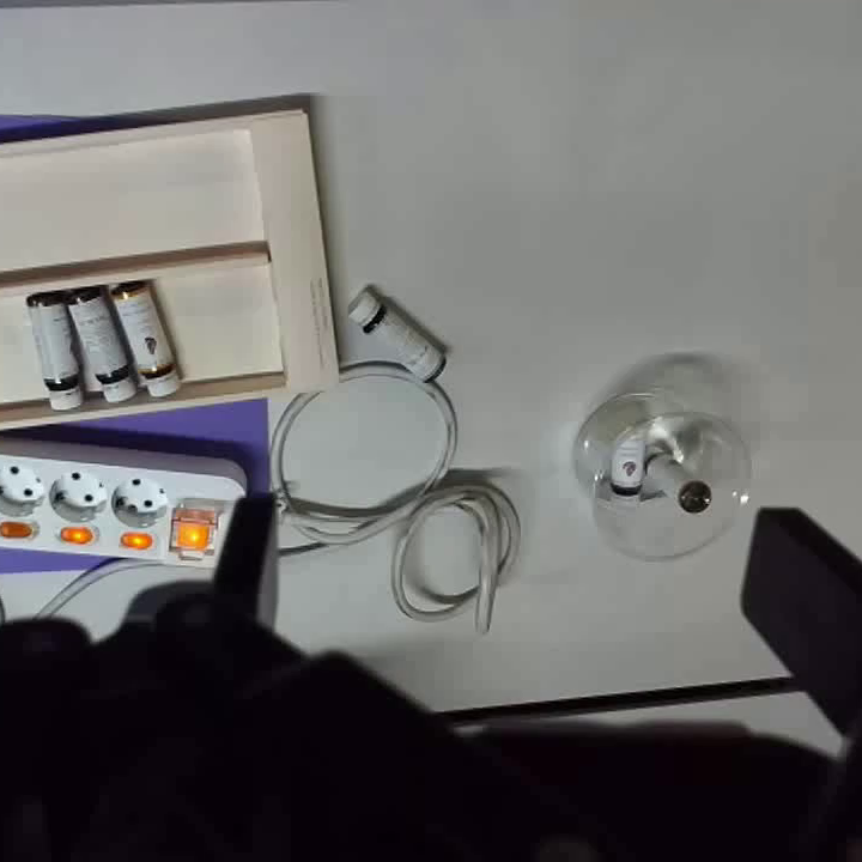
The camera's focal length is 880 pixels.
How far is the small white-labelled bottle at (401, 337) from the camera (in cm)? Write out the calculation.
Actual size ≈ 8.1 cm
Edges: (356, 298), (440, 371)
Size in the image = sqrt((440 - 356)^2 + (371 - 298)^2) = 111 px
Distance from the camera = focal length * actual size / size in the image = 880 * 8.1 / 111 = 64.2 cm
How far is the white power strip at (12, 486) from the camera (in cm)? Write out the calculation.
Actual size ≈ 8.0 cm
Edges: (7, 547), (16, 439)
Size in the image = sqrt((16 - 7)^2 + (547 - 439)^2) = 108 px
Distance from the camera = focal length * actual size / size in the image = 880 * 8.0 / 108 = 65.2 cm
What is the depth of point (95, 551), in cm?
63.2
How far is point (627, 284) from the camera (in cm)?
64.9
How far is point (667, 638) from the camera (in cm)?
77.4
